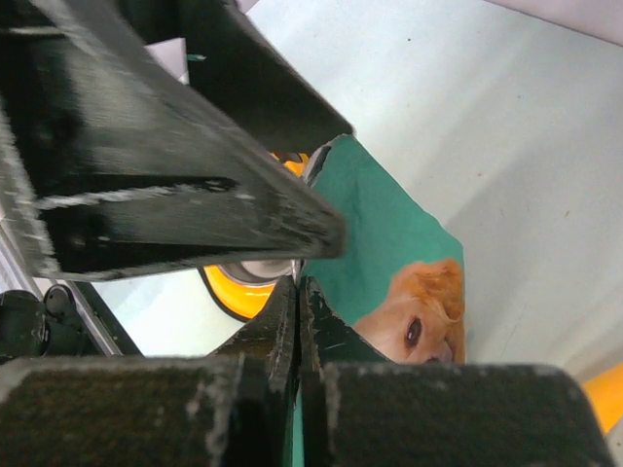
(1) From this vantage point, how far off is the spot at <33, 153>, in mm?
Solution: 99 mm.
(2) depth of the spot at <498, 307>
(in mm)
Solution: 456 mm.
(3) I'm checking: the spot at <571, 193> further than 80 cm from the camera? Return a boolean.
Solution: False
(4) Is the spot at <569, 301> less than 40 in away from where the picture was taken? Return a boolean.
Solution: True
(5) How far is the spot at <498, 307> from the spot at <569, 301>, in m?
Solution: 0.070 m.
